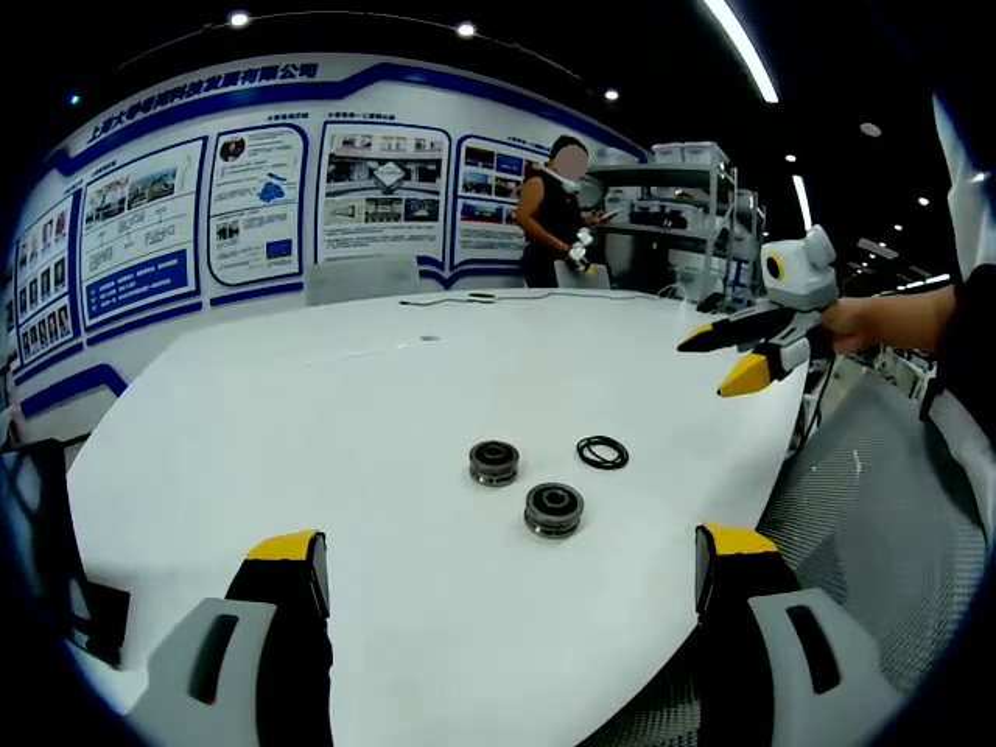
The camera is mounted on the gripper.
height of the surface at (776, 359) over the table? Roughly 13.0 cm
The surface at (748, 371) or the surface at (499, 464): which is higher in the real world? The surface at (748, 371)
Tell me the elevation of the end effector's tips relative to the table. Roughly 8.2 cm
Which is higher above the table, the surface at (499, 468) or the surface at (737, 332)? The surface at (737, 332)
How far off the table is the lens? Roughly 18.2 cm
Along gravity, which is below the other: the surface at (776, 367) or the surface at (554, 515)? The surface at (554, 515)
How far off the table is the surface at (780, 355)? Roughly 13.3 cm
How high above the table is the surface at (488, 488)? Roughly 0.0 cm
